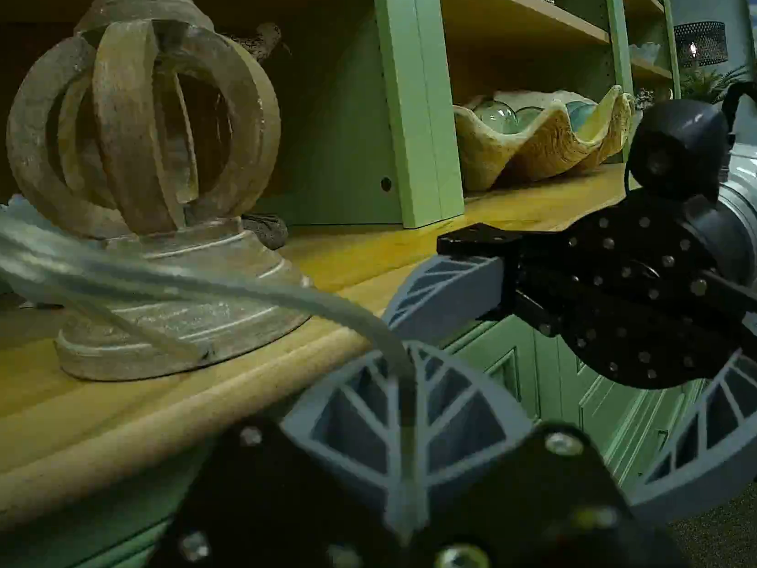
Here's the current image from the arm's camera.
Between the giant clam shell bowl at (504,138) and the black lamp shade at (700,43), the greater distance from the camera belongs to the black lamp shade.
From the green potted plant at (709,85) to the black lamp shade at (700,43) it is 391 millimetres.
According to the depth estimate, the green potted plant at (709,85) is 2565 millimetres from the camera.
